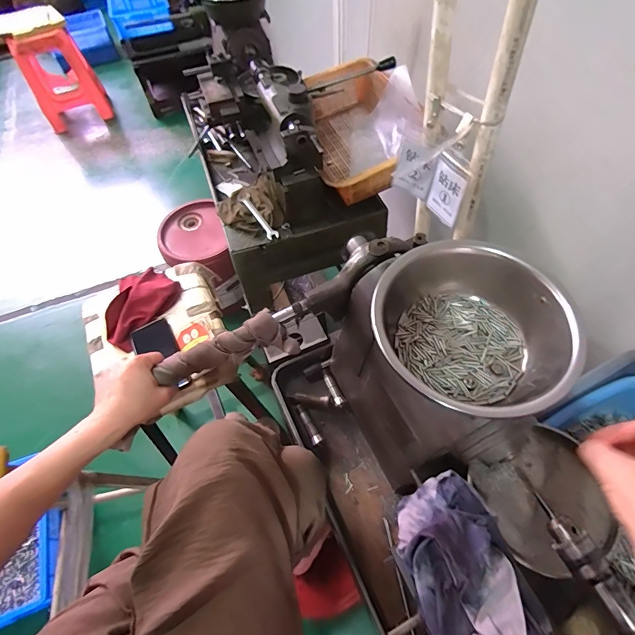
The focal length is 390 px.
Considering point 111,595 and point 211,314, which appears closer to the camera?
point 111,595

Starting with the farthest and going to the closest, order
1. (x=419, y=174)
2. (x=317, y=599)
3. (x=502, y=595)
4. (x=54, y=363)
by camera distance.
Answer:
(x=54, y=363) > (x=317, y=599) > (x=419, y=174) > (x=502, y=595)

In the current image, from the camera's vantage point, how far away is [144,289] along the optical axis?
2.573 feet

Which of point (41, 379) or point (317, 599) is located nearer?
point (317, 599)

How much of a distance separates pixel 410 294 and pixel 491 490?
0.780ft

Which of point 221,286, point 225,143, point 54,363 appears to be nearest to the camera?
point 225,143

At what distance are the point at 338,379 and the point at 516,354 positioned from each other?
31.6 centimetres

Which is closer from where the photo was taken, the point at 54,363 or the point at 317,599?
the point at 317,599

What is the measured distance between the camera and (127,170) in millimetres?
2312

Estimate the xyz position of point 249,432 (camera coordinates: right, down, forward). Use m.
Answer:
(-0.078, 0.132, 0.441)

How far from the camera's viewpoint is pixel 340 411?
0.666m

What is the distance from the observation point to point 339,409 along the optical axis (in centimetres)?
66.7

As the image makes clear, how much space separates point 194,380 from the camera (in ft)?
2.286

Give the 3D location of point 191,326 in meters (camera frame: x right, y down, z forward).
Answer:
(-0.250, 0.018, 0.761)

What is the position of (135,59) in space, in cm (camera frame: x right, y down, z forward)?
(-107.0, -151.7, 226.7)

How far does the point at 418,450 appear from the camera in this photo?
46.2 cm

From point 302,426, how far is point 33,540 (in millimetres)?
1048

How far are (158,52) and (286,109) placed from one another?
2133 mm

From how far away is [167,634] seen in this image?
0.334m

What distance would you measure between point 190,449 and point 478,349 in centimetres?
31.9

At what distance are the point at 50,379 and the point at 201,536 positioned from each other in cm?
154.6

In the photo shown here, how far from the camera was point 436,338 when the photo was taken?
400 millimetres

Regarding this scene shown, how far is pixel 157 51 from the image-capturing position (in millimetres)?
2267
